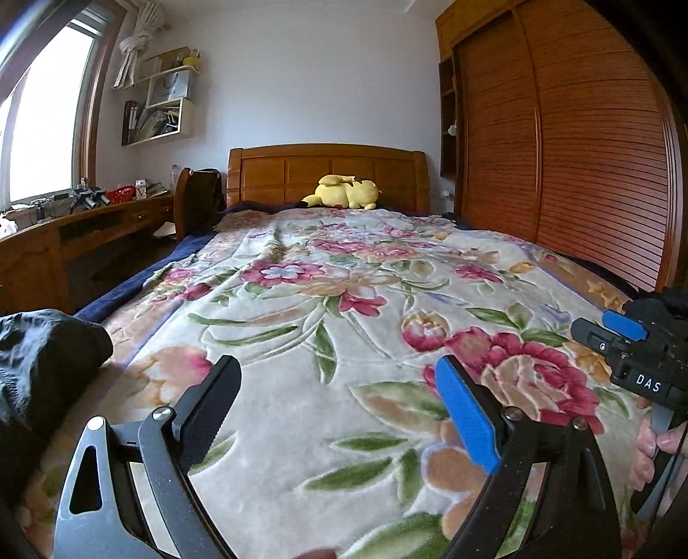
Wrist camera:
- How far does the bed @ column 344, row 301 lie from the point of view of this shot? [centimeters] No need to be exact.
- About 51 centimeters.
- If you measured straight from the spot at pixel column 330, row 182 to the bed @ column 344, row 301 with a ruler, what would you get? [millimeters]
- Around 1215 millimeters, point to point.
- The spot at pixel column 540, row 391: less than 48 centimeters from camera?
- Yep.
